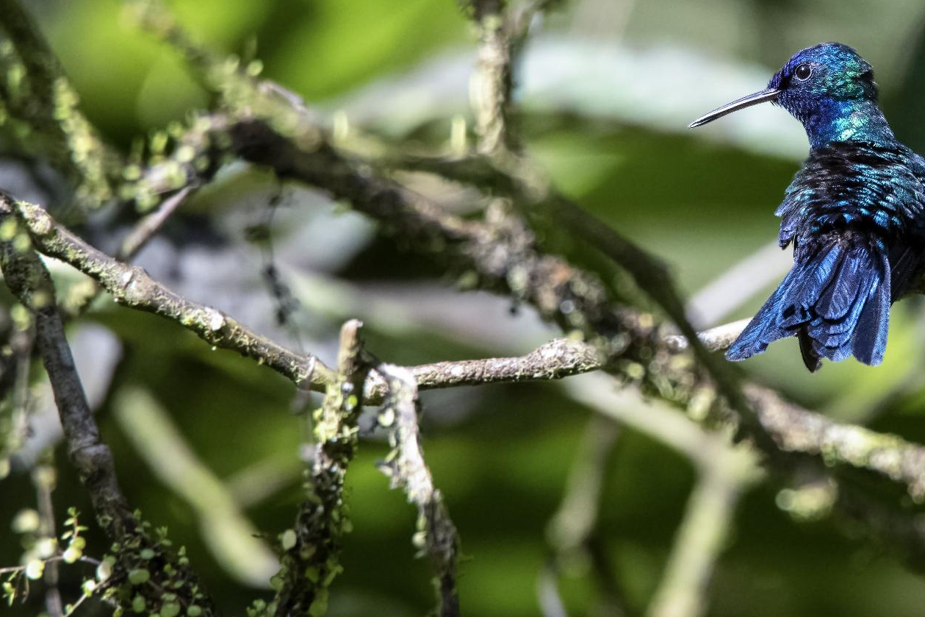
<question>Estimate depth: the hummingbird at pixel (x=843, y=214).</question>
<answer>From where the picture was taken, the hummingbird at pixel (x=843, y=214) is about 47.0 cm away.</answer>
